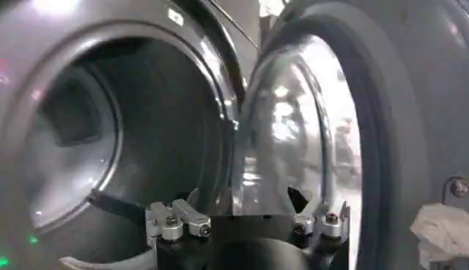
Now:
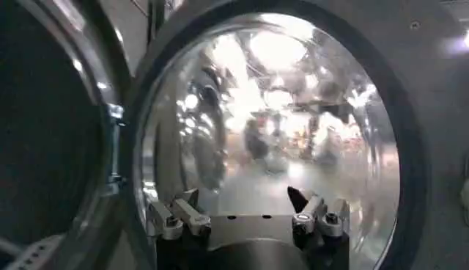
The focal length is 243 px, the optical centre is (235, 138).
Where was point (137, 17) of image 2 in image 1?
[251, 52]
